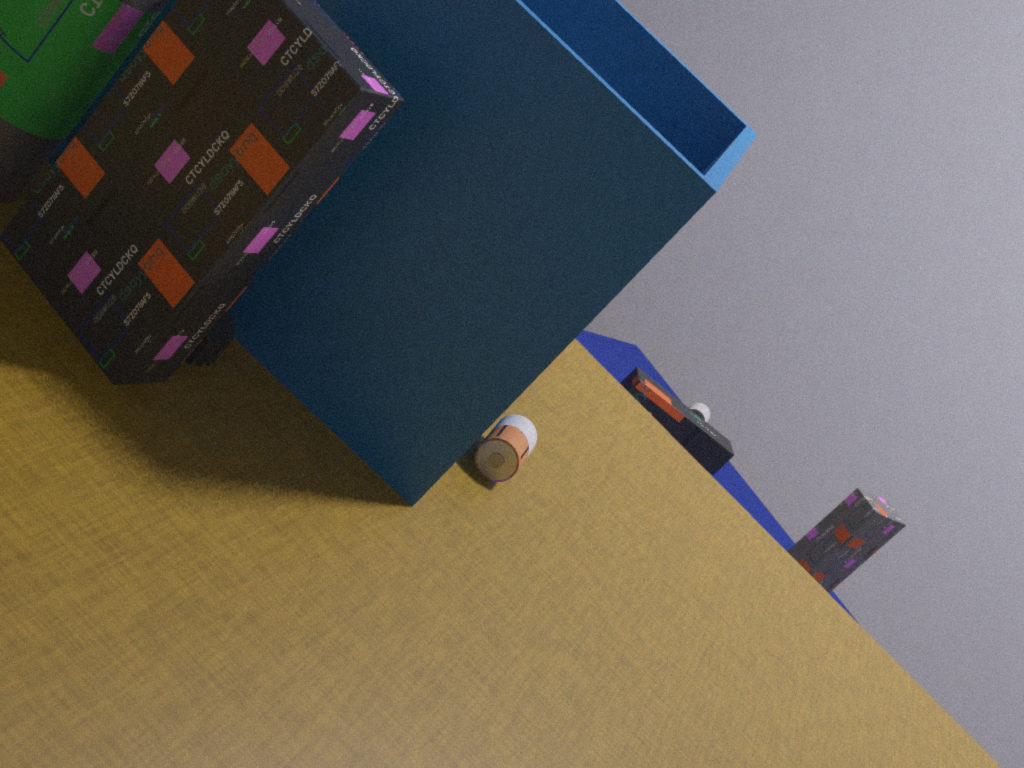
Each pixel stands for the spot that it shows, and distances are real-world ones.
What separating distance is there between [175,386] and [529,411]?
1.099 feet

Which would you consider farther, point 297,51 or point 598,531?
point 598,531

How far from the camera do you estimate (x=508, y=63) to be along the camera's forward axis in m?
0.686

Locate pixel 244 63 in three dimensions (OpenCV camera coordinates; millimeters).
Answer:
(-109, -130, 604)

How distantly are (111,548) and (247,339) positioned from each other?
0.211 metres

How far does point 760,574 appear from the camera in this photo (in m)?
1.052

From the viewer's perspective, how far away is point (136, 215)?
630mm

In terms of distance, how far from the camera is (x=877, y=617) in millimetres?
3369

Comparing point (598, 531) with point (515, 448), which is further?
point (598, 531)

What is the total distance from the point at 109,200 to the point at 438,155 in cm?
15.6

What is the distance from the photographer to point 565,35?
3.168ft

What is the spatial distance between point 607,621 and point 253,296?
262 mm

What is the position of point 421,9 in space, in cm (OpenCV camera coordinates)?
(-4.2, -17.3, 68.9)

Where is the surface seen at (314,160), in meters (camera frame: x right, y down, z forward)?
(-0.080, -0.091, 0.603)

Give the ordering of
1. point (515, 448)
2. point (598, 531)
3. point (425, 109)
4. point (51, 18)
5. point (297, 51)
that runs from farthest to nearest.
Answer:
point (598, 531) > point (515, 448) > point (425, 109) > point (51, 18) > point (297, 51)

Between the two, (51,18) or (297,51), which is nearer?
(297,51)

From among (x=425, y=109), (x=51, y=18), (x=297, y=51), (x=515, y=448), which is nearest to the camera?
(x=297, y=51)

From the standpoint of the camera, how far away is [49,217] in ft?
2.128

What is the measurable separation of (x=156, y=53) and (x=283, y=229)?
89 millimetres

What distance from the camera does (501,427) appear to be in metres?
0.854

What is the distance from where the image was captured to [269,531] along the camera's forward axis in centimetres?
64.2

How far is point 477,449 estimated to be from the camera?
2.746 feet

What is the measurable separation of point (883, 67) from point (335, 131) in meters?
3.135
